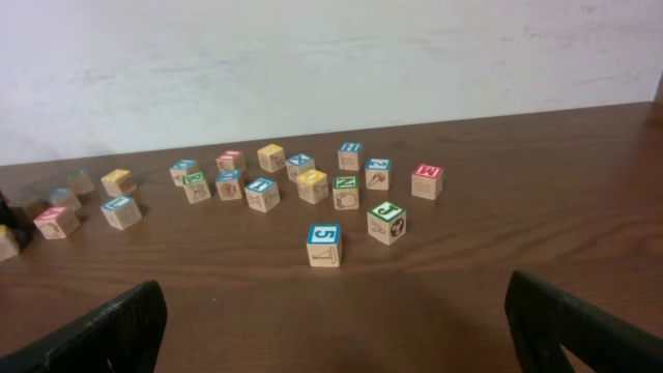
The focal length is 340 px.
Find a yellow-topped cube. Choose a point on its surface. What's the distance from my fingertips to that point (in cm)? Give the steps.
Where the fingertips would meet: pixel (327, 308), depth ≈ 9.5 cm
Yellow-topped cube: pixel (270, 154), depth ≈ 49.7 cm
Ahead = object depth - fingertip depth = 49.7 - 9.5 = 40.2 cm
Right of the fingertips ≈ -8.4 cm
Down from the fingertips ≈ -7.9 cm
Total distance = sqrt(ahead^2 + right^2 + down^2) = sqrt(40.2^2 + (-8.4)^2 + (-7.9)^2) = 41.8 cm
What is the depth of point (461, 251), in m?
0.331
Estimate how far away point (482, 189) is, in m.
0.416
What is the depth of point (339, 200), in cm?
40.9
